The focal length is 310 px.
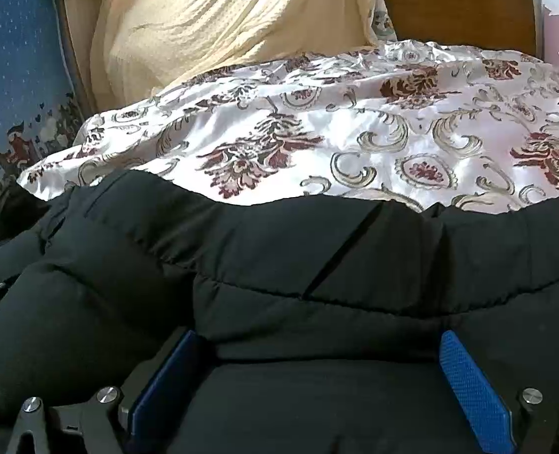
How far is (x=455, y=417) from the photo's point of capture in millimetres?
65

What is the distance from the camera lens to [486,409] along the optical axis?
0.179 feet

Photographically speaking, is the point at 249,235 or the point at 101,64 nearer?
the point at 249,235

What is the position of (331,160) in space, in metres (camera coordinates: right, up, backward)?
(0.053, 0.069, -0.306)

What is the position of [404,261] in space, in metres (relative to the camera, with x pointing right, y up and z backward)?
(0.048, -0.013, -0.109)

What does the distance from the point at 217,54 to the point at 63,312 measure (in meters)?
0.98

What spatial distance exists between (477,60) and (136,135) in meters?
0.72

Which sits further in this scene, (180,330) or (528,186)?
(528,186)

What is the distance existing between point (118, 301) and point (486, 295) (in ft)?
0.51

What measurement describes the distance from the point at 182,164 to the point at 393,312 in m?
0.34

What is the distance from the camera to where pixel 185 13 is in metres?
0.88

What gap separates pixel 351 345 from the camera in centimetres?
9.8

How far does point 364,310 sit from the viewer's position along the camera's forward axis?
0.337 ft

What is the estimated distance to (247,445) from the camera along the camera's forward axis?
6.7cm

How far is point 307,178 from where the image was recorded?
0.29m

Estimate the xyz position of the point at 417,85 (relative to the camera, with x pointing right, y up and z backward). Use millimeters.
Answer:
(243, 264, -476)

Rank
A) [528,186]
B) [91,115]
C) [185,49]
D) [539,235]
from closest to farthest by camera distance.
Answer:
[539,235]
[528,186]
[185,49]
[91,115]

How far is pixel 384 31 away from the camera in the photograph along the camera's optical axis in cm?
103.7

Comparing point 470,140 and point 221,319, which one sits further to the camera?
point 470,140

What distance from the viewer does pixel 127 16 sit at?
0.92 m

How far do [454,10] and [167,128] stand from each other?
126.1cm

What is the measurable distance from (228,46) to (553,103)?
36.15 inches

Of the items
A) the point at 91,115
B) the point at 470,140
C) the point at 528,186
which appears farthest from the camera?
the point at 91,115
